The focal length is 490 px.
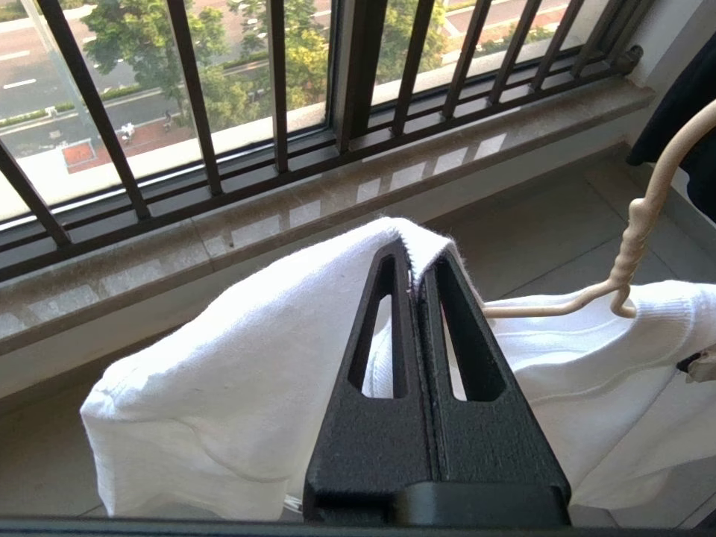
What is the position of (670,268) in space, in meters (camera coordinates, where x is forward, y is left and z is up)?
(1.294, -0.854, 0.001)

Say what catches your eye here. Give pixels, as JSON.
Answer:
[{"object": "collar", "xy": [676, 307]}]

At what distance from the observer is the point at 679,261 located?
4.301 ft

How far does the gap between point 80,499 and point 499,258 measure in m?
1.034

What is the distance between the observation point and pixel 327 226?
0.941 meters

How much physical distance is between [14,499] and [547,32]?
142.1 cm

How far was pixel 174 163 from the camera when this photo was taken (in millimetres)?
869

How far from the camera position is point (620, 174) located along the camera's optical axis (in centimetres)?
147.2

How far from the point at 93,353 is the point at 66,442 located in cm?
17.8

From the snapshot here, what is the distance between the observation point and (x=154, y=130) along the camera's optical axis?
79.6 cm

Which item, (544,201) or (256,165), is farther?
(544,201)

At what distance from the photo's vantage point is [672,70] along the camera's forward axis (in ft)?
3.916

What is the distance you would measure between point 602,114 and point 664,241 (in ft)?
1.467

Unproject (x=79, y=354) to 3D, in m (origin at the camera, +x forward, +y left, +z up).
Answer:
(0.875, 0.503, -0.156)

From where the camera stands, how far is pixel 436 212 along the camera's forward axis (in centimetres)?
115.0

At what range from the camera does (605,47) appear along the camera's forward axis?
1183 mm

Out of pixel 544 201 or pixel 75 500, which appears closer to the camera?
pixel 75 500

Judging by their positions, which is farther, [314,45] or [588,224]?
[588,224]
